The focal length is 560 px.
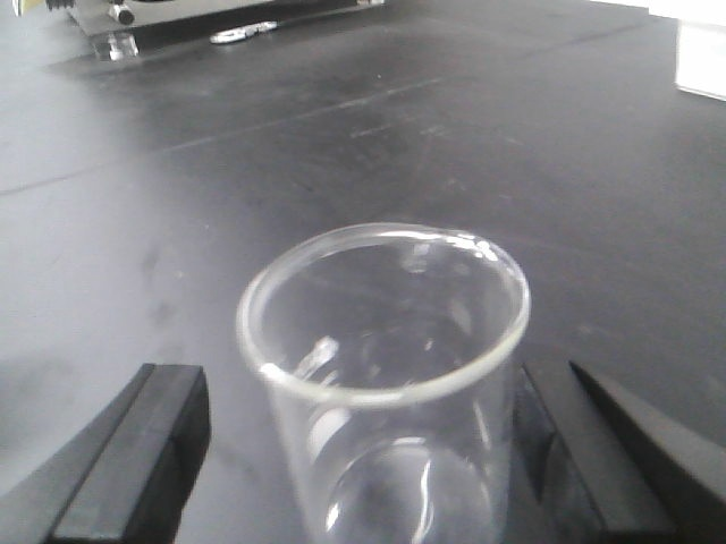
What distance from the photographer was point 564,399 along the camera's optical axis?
0.314 ft

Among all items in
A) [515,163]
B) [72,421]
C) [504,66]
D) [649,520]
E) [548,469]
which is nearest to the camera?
[649,520]

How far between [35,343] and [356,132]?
0.833ft

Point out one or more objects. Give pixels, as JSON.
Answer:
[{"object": "beaker", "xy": [385, 340]}]

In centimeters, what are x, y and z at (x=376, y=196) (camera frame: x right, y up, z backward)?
(0.8, 3.2, -31.8)

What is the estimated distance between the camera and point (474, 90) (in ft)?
1.54

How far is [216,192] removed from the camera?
344mm

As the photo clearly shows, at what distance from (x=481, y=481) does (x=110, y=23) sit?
696mm

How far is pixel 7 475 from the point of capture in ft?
0.58

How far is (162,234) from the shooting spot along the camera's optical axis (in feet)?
1.00

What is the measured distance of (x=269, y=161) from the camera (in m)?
0.38

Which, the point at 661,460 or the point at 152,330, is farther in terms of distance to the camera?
the point at 152,330

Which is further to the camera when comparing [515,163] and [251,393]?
[515,163]

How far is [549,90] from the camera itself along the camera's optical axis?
0.45 meters

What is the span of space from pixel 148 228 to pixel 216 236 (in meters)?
0.04

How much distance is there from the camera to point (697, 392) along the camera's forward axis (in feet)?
0.58

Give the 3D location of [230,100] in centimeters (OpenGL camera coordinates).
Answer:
(-11.9, 14.0, -51.4)

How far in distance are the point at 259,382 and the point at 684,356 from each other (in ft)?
0.48
